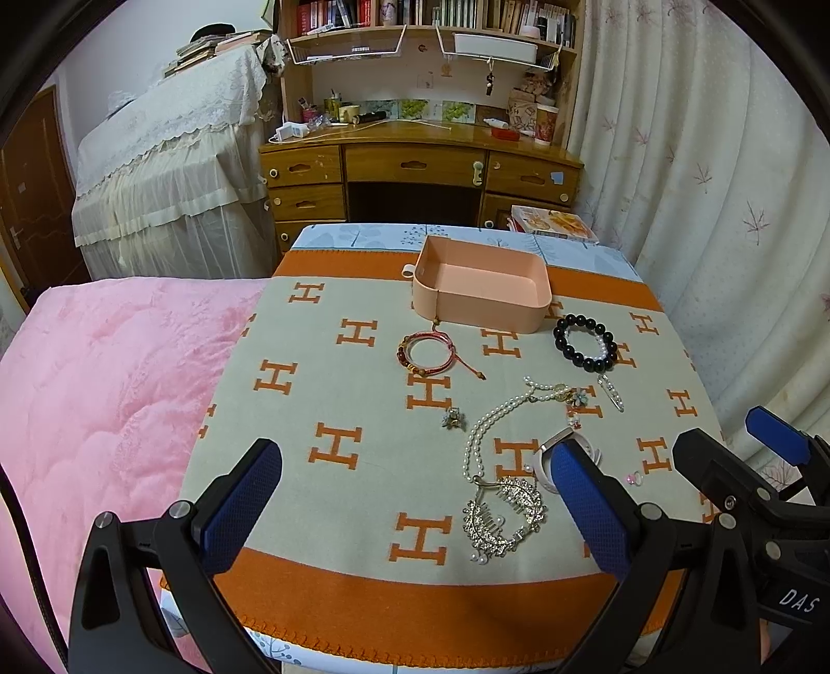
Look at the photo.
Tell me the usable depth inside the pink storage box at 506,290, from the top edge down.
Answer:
1.8 inches
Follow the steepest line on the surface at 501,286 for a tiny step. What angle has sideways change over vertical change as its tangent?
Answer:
89 degrees
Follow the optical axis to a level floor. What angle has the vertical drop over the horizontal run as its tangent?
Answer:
47 degrees
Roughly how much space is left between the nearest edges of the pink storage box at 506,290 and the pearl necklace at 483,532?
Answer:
2.7 inches
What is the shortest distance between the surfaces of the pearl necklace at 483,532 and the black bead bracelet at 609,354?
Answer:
1.5 inches
